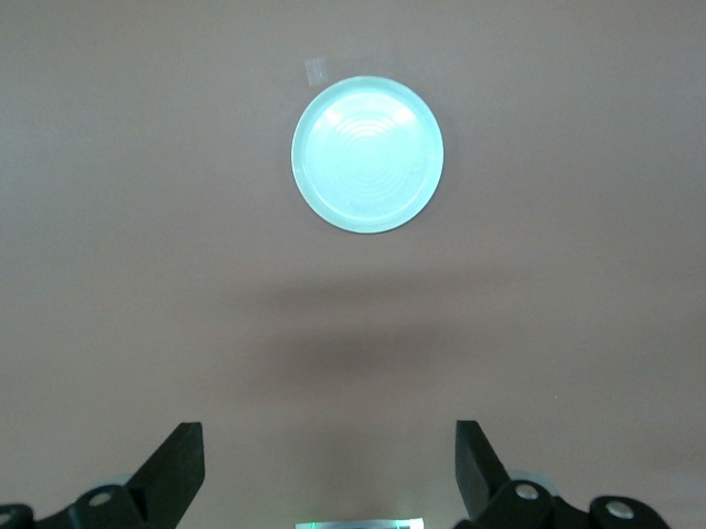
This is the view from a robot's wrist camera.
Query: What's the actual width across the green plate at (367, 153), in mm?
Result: 188 mm
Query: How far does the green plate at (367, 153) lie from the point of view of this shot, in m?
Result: 0.530 m
